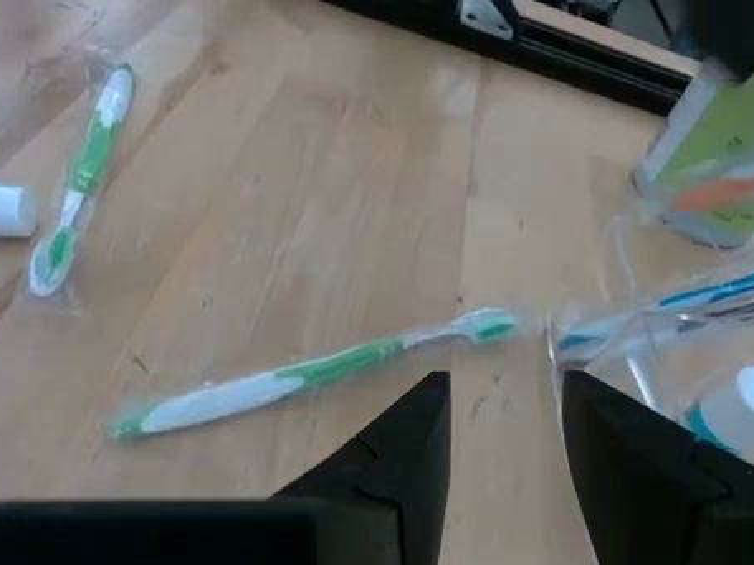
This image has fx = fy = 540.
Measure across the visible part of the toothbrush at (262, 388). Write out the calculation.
Physical span ≈ 18.5 cm
Edge pixels: (110, 431), (516, 317)
Apparent span = √((516 - 110)² + (431 - 317)²) = 422 px
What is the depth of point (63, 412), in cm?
19.8
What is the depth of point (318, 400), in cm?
23.1
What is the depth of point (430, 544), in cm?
7.8
